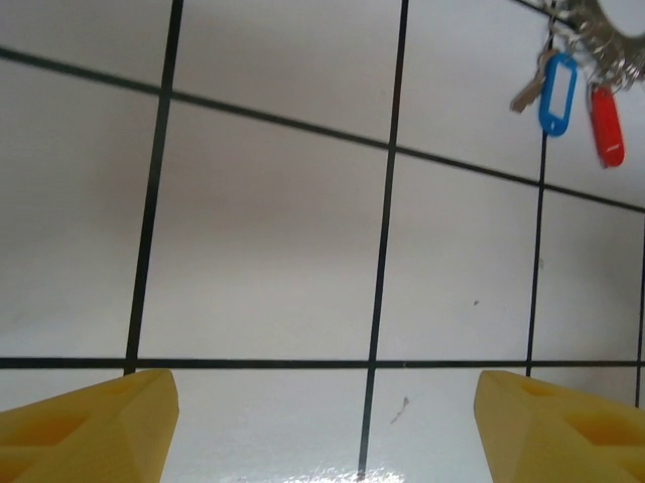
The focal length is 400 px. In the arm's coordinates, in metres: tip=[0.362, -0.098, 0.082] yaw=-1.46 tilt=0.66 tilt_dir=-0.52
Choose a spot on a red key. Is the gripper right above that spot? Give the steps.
Red key: pixel (606, 123)
Where the gripper would land: (251, 338)
Offset right in the picture ≈ 0.214 m
Offset up in the picture ≈ 0.115 m
Picture right, in the arm's axes = (cos(yaw), sin(yaw)) = (cos(-1.46), sin(-1.46)) = (0.111, -0.994)
Picture up, in the arm's axes = (-sin(yaw), cos(yaw)) = (0.994, 0.111)
Move = offset right * picture right + offset up * picture up = 0.214 * (0.111, -0.994) + 0.115 * (0.994, 0.111) = (0.138, -0.200) m
New position = tip + move = (0.362, -0.098) + (0.138, -0.200) = (0.500, -0.298) m
Distance to move = sqrt(0.138^2 + (-0.200)^2) = 0.243 m
Lined up (within 0.02 m)? 0.243 >= 0.02, so no
